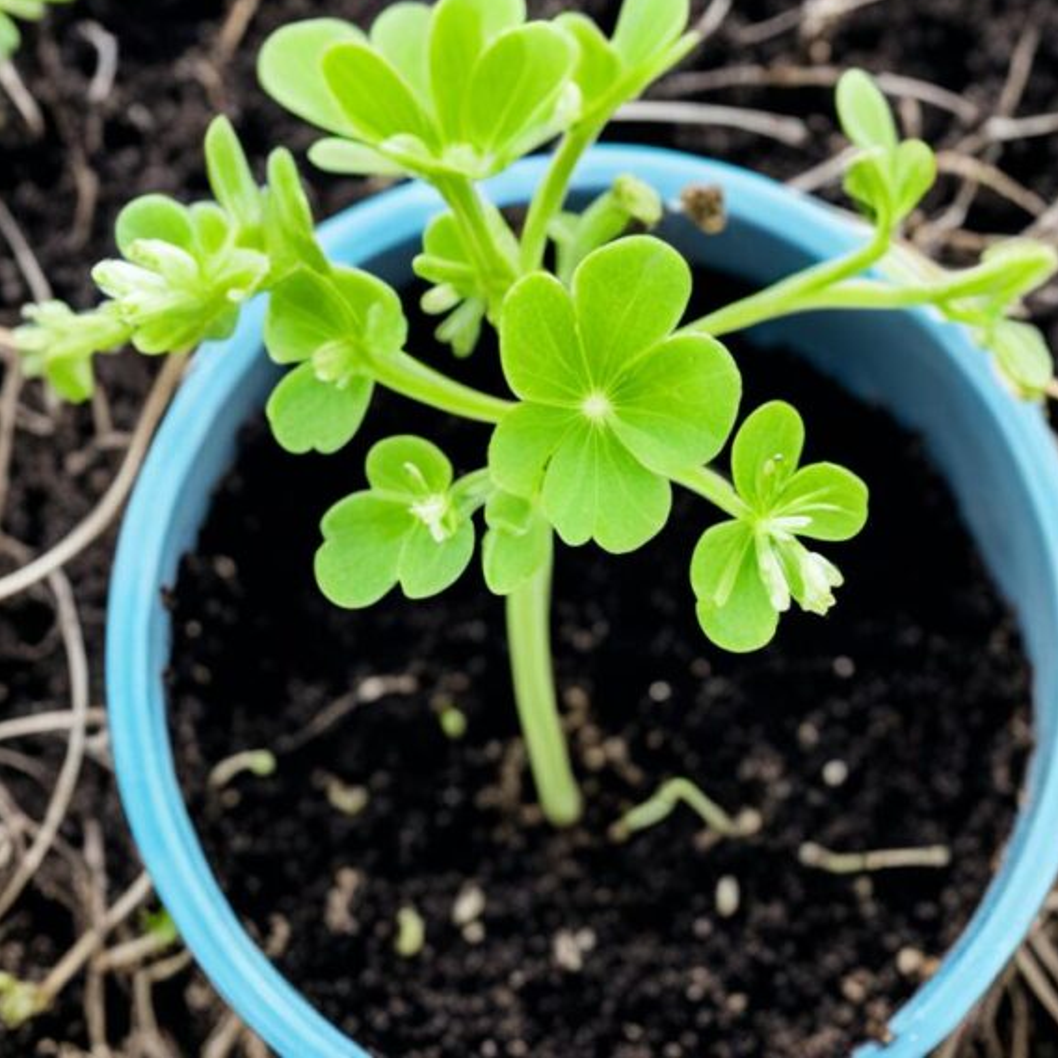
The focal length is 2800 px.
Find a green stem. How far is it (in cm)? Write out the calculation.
Position in the image: (540, 698)
Edge pixels: (529, 581), (558, 826)
Size in the image = √((558 − 529)² + (826 − 581)²) = 247 px
True size ≈ 2.6 cm
Distance from the camera = focal length × true size ÷ size in the image = 2800 × 2.6 ÷ 247 = 29.5 cm
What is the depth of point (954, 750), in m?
0.307
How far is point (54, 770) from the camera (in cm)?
31.7
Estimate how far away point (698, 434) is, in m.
0.243
